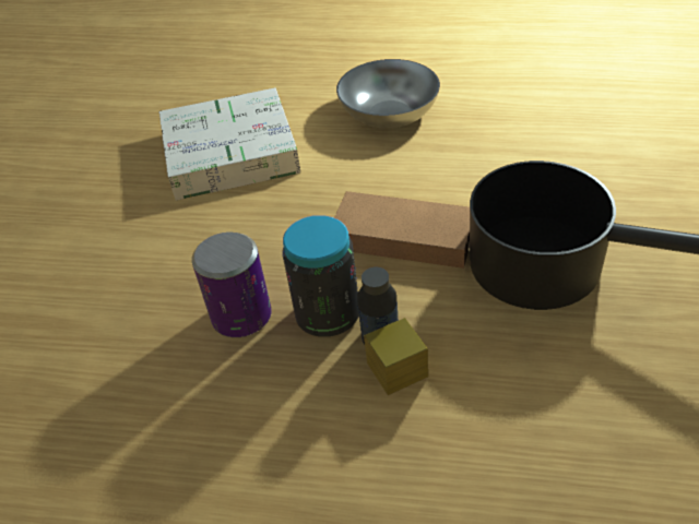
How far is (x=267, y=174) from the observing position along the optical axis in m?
1.12

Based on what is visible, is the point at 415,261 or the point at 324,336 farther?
the point at 415,261

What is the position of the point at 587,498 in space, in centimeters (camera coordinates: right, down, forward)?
(23.0, 22.9, 73.3)

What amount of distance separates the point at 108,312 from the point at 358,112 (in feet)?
1.51

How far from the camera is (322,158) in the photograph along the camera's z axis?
115.3 cm

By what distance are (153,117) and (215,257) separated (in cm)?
50.3

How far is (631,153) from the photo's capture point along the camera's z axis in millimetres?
1101

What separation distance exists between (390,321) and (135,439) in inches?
11.87

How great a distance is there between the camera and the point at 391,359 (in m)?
0.81

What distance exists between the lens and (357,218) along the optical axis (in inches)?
39.35

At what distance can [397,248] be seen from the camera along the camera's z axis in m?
0.97

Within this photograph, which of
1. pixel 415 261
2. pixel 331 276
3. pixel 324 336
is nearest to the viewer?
pixel 331 276

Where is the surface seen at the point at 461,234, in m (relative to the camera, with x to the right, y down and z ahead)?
(0.141, -0.035, 0.962)

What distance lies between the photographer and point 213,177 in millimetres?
1099

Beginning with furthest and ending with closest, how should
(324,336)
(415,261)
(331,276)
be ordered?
(415,261) → (324,336) → (331,276)

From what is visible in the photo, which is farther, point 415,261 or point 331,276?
point 415,261

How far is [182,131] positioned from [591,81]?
66.0 cm

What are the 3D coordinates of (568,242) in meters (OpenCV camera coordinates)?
(0.282, -0.025, 0.976)

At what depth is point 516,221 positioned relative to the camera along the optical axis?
101.4 centimetres

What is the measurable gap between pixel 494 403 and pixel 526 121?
0.53 metres

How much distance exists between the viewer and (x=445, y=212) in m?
0.99

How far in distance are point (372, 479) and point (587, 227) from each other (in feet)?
1.43
